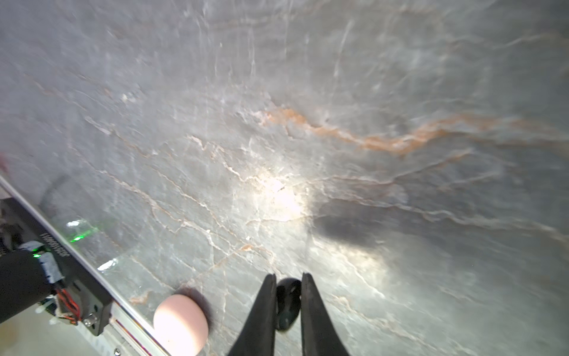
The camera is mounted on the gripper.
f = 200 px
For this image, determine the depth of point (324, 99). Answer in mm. 100
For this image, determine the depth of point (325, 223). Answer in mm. 114
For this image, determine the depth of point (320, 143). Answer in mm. 105
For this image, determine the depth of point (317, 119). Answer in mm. 103
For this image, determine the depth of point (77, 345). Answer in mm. 286
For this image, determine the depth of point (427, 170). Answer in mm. 91
